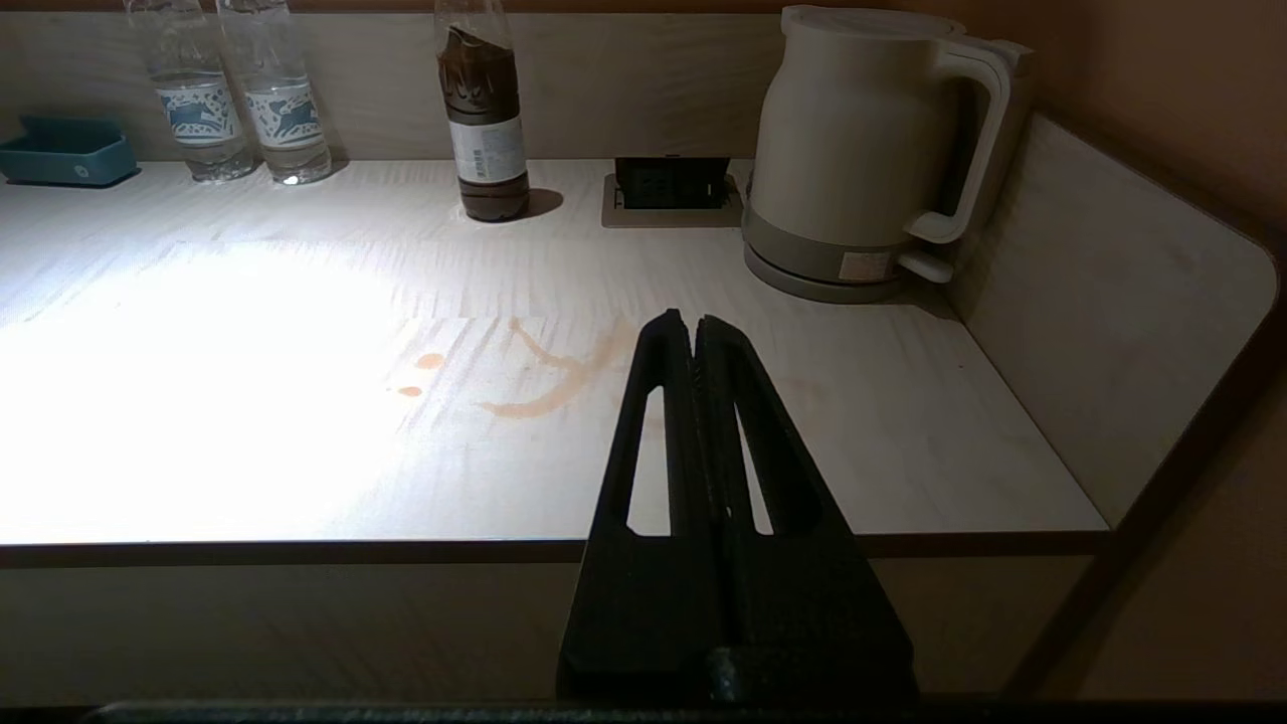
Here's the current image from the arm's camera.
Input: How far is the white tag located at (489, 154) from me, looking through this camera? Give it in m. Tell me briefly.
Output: Looks like 0.569 metres.
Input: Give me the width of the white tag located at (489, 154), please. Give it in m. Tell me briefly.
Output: 0.060 metres
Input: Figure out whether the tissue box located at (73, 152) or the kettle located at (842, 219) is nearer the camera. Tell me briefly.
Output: That would be the kettle.
